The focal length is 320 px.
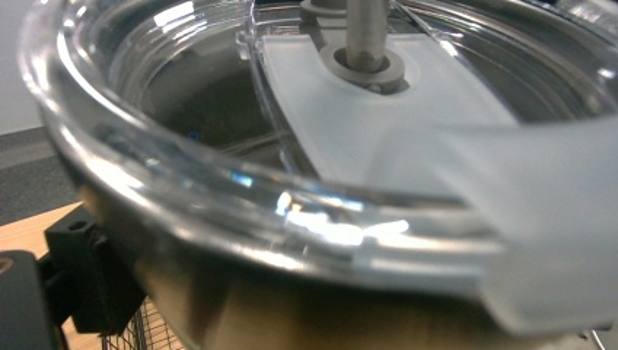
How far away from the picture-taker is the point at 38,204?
3.910ft

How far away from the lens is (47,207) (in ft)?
3.881

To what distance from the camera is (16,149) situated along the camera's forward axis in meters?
1.420

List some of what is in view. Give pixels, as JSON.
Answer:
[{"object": "clear lid", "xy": [350, 124]}]

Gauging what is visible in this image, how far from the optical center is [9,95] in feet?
4.317
